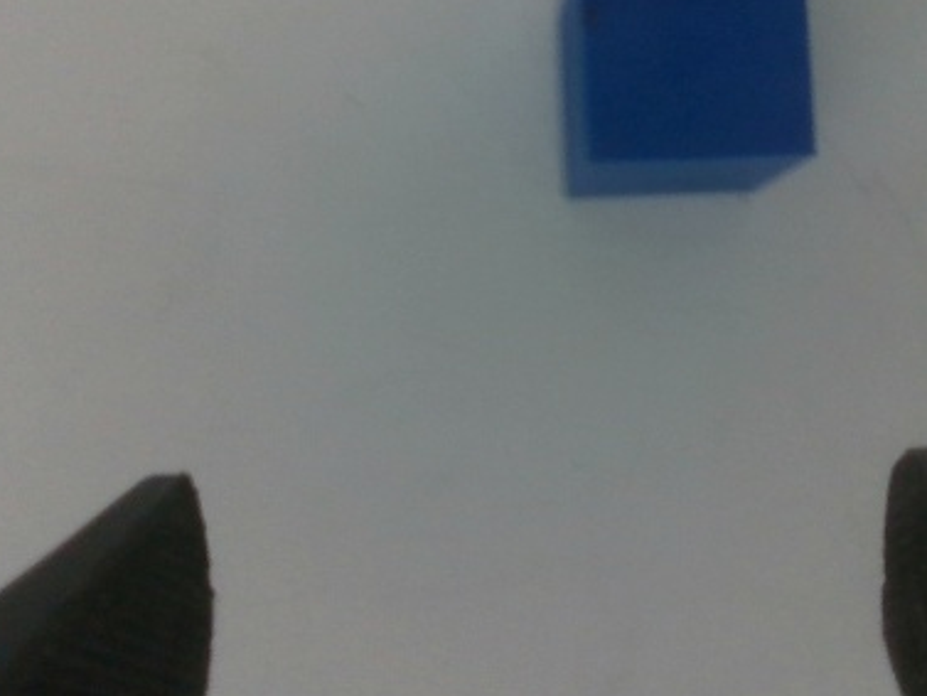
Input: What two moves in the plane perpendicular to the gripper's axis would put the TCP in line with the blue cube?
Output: right: 0.033m; up: 0.036m
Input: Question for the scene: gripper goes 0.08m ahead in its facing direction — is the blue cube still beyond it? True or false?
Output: true
